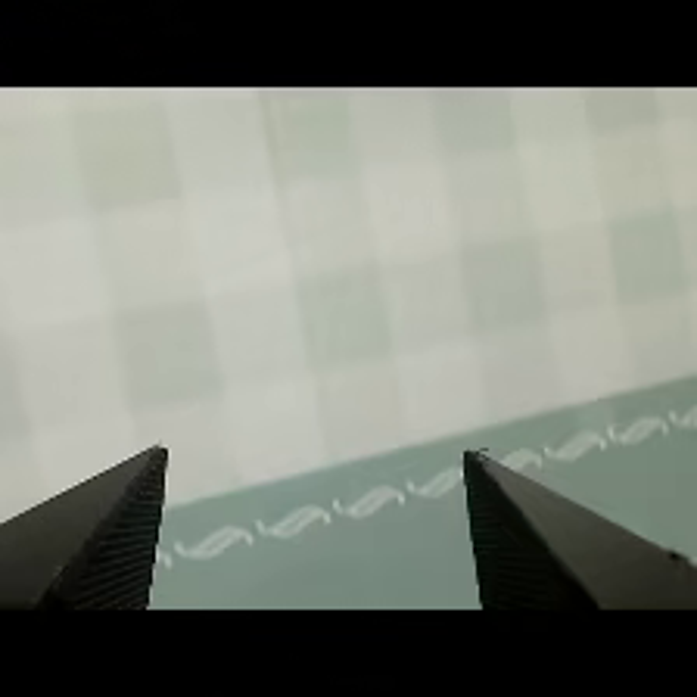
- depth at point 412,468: 33.9 cm.
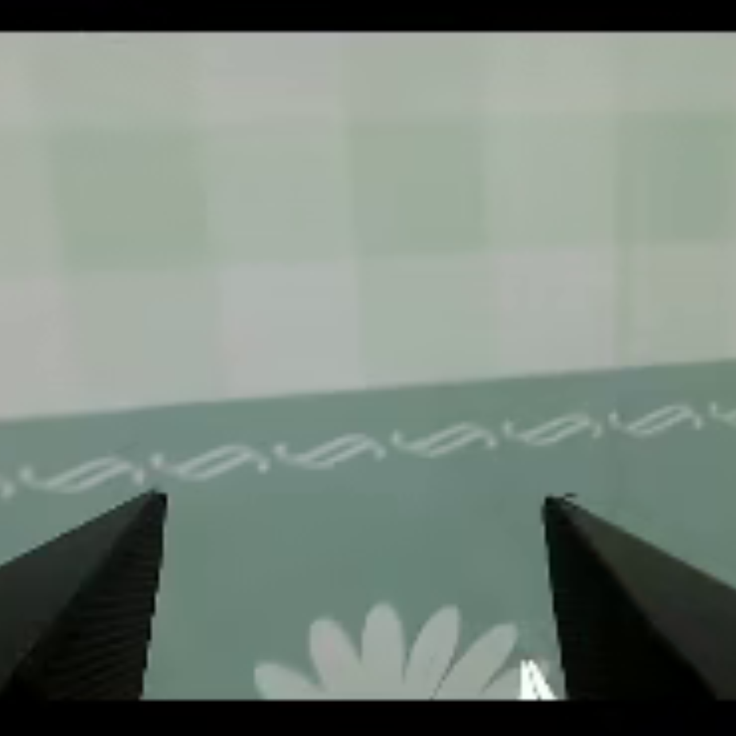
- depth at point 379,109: 26.4 cm.
